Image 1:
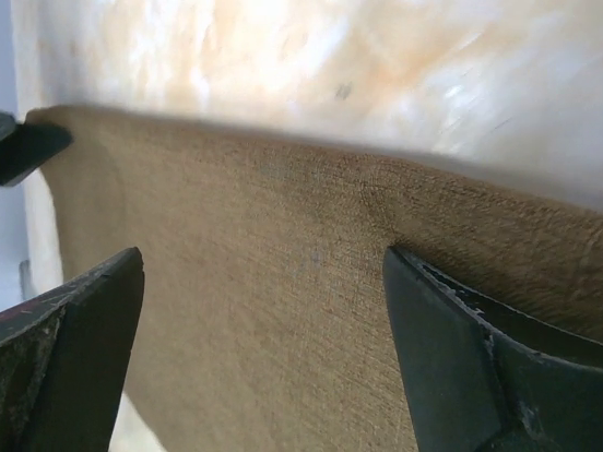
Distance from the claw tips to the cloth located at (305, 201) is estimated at 36 millimeters.
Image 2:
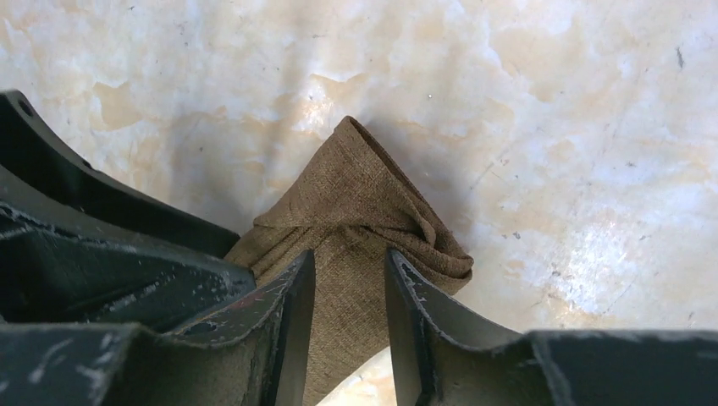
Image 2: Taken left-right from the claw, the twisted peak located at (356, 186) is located 3 millimeters to the right.
